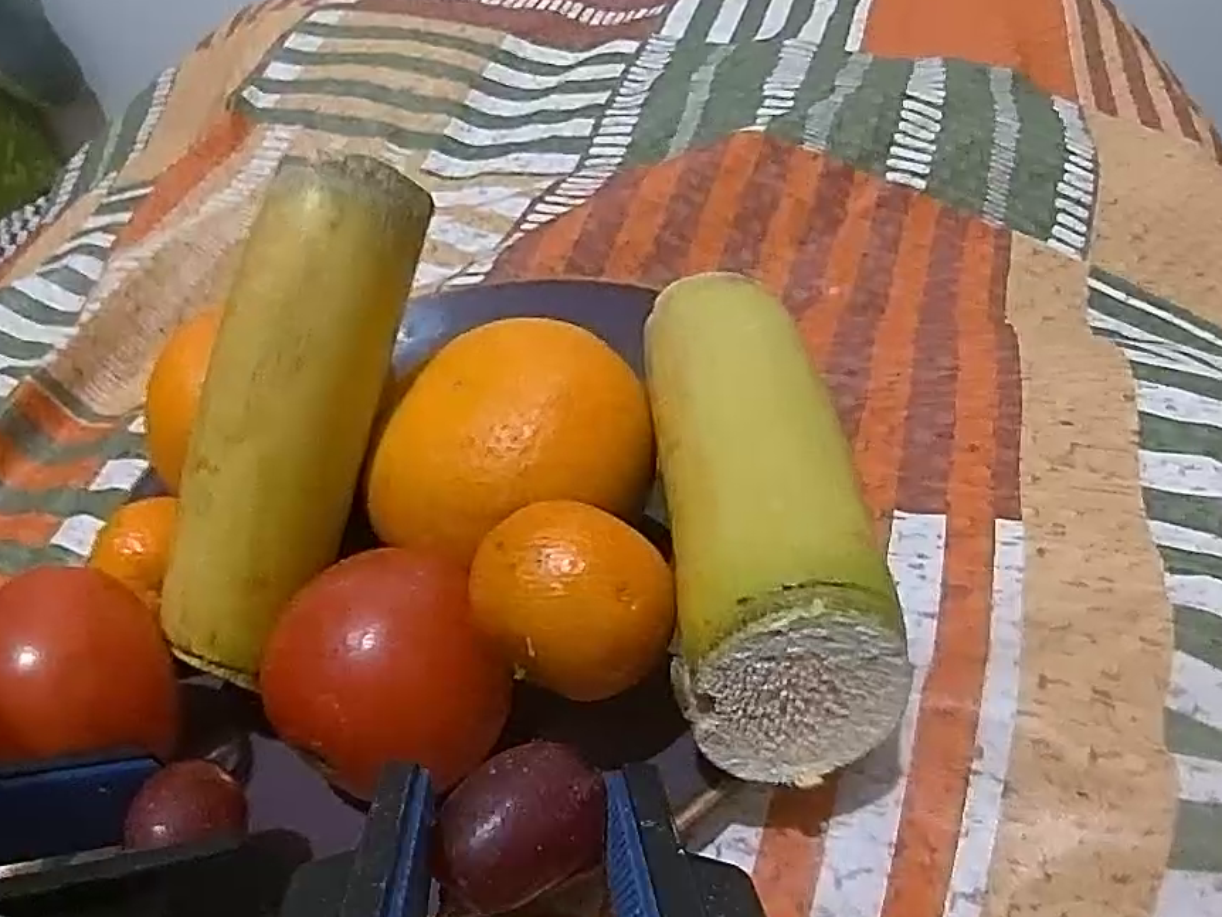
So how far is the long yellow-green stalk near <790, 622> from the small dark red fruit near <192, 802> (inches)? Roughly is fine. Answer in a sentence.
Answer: The 3D distance between the long yellow-green stalk near <790, 622> and the small dark red fruit near <192, 802> comes to 4 inches.
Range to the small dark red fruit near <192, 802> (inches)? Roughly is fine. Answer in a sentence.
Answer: The depth of the small dark red fruit near <192, 802> is 5 inches.
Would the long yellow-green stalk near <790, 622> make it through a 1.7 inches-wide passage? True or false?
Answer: true
